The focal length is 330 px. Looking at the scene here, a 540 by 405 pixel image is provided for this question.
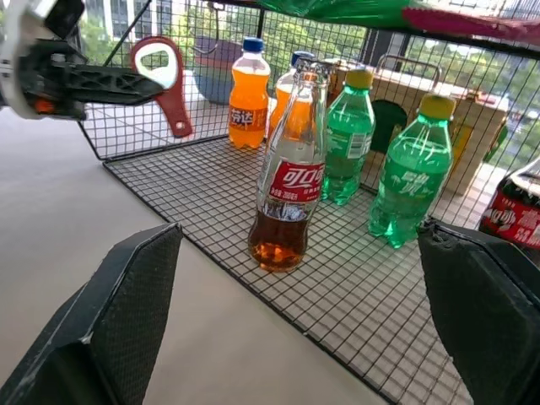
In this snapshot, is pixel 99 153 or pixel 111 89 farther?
pixel 99 153

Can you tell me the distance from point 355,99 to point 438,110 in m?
0.090

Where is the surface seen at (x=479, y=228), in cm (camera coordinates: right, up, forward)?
(20.3, -2.5, 31.4)

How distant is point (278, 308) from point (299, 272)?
5.0 cm

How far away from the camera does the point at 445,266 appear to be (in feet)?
0.268

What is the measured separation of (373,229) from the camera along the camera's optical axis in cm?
37.1

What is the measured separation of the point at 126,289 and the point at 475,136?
0.493 m

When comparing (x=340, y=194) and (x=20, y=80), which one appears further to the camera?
(x=340, y=194)

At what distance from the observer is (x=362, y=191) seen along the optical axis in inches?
17.63

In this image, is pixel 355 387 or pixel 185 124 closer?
pixel 355 387

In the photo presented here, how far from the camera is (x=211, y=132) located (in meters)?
0.556

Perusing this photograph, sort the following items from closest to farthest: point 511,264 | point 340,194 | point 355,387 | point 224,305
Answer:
point 511,264, point 355,387, point 224,305, point 340,194

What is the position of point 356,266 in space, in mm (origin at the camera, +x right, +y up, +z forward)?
(88, -63, 324)

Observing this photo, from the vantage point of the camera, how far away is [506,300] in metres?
0.062

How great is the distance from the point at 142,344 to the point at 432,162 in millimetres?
308

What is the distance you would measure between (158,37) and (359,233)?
27.6cm

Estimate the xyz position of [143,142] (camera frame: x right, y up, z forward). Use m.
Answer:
(-0.181, 0.088, 0.488)

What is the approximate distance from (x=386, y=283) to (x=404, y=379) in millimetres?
96

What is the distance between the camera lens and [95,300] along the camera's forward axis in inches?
2.40

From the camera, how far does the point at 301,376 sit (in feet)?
0.721

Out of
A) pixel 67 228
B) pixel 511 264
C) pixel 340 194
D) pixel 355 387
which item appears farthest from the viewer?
pixel 340 194

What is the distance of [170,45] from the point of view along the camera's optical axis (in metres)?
0.268

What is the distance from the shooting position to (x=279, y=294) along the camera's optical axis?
27.8 cm
